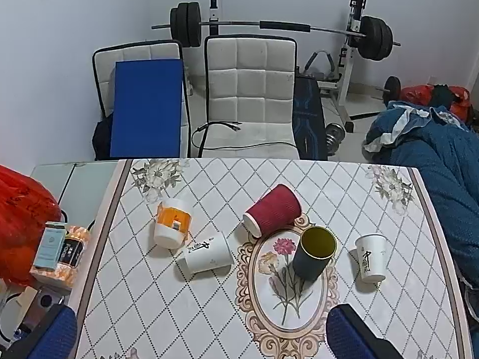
Input: For this image, determine the depth of the red plastic bag located at (2,209). Measure in inches. Roughly is fine.
Output: 23 inches.
Input: What is the true 3D distance from the red plastic bag located at (2,209) to the red ribbed cup located at (276,209), in inches? Roughly is fine.
Output: 24 inches.
Input: Find the true width of the red ribbed cup located at (276,209). Measure in inches. Roughly is fine.
Output: 3 inches.
